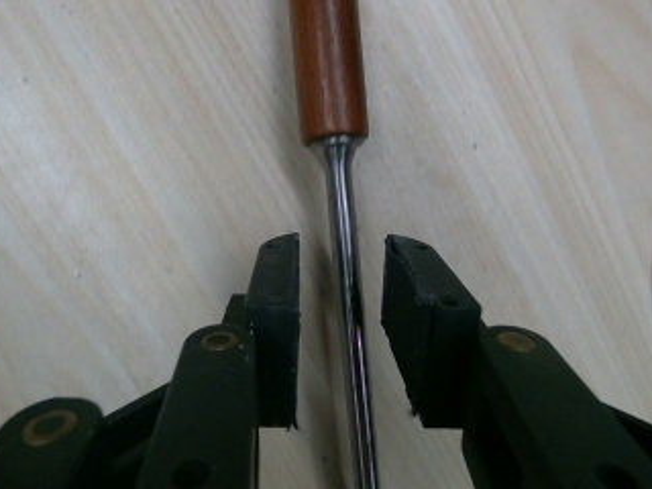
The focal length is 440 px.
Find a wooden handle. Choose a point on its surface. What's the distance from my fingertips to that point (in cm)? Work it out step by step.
Where the fingertips would meet: at (339, 278), depth ≈ 11.2 cm
Wooden handle: at (339, 94), depth ≈ 11.0 cm
Forward = object depth - fingertip depth = 11.0 - 11.2 = -0.2 cm
Right of the fingertips ≈ 0.0 cm
Down from the fingertips ≈ -4.6 cm
Straight-line distance = sqrt(forward^2 + right^2 + down^2) = sqrt((-0.2)^2 + 0.0^2 + (-4.6)^2) = 4.6 cm
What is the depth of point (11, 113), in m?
0.11
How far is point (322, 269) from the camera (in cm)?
12.8
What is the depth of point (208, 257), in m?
0.12
